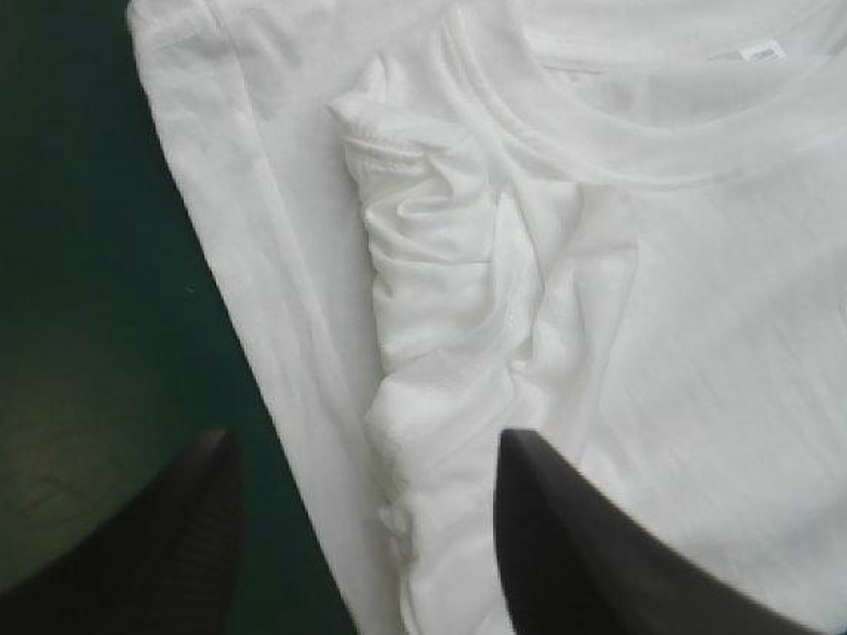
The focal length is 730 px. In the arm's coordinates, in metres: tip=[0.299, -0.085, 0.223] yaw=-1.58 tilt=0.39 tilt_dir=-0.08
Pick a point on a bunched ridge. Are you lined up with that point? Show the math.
Bunched ridge: at (440, 311)
Spot straight below the gripper: (361, 386)
Gap right in the picture ≈ 0.029 m
Gap up in the picture ≈ 0.025 m
Picture right, in the arm's axes = (cos(yaw), sin(yaw)) = (cos(-1.58), sin(-1.58)) = (-0.009, -1.000)
Picture up, in the arm's axes = (-sin(yaw), cos(yaw)) = (1.000, -0.009)
Move = gap right * picture right + gap up * picture up = 0.029 * (-0.009, -1.000) + 0.025 * (1.000, -0.009) = (0.025, -0.029) m
Goal = tip + move = (0.299, -0.085) + (0.025, -0.029) = (0.324, -0.114) m
Length of the move = sqrt(0.025^2 + (-0.029)^2) = 0.038 m
Lined up (within 0.02 m)? 0.038 >= 0.02, so no
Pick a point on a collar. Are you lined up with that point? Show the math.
Collar: at (610, 148)
Spot straight below the gripper: (361, 386)
Gap right in the picture ≈ 0.092 m
Gap up in the picture ≈ 0.083 m
Picture right, in the arm's axes = (cos(yaw), sin(yaw)) = (cos(-1.58), sin(-1.58)) = (-0.009, -1.000)
Picture up, in the arm's axes = (-sin(yaw), cos(yaw)) = (1.000, -0.009)
Move = gap right * picture right + gap up * picture up = 0.092 * (-0.009, -1.000) + 0.083 * (1.000, -0.009) = (0.082, -0.093) m
Goal = tip + move = (0.299, -0.085) + (0.082, -0.093) = (0.381, -0.178) m
Length of the move = sqrt(0.082^2 + (-0.093)^2) = 0.124 m
Lined up (within 0.02 m)? 0.124 >= 0.02, so no
